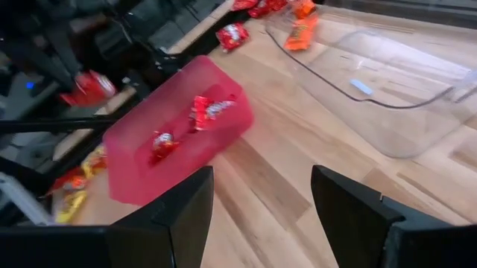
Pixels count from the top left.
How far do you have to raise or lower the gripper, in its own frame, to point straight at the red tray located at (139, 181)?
0.131 metres down
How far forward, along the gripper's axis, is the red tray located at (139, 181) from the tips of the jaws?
roughly 0.206 metres
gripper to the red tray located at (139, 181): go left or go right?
left
